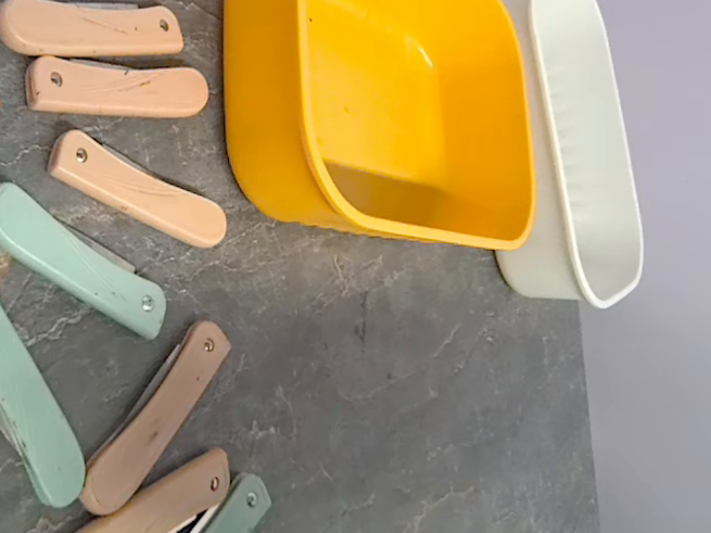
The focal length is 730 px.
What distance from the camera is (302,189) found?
351mm

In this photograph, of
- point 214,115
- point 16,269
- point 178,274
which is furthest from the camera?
point 214,115

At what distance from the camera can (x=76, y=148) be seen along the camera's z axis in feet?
0.946

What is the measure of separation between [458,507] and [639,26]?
51.2cm

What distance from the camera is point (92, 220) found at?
0.995ft

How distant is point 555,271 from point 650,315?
255 millimetres

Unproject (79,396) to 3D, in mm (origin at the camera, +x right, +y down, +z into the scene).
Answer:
(-115, 51, 294)

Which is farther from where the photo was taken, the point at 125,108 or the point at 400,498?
the point at 400,498

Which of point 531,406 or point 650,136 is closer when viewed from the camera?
point 531,406

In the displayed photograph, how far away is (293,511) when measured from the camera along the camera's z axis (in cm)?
40.3

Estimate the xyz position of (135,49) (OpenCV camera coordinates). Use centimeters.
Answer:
(-10.2, -9.4, 31.9)

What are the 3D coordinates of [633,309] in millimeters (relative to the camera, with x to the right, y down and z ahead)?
(257, 34, 818)

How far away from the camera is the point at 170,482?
322 millimetres

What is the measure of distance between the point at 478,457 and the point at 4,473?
37.8cm

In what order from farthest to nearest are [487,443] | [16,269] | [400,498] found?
1. [487,443]
2. [400,498]
3. [16,269]

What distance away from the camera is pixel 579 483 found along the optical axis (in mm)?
717

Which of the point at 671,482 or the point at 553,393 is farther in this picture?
the point at 671,482

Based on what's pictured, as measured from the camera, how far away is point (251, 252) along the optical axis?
0.389m

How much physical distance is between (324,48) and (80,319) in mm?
238

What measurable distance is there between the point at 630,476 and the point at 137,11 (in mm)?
677

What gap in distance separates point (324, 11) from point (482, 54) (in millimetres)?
135

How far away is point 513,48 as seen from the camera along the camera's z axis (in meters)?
0.531

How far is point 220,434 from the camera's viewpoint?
361 mm
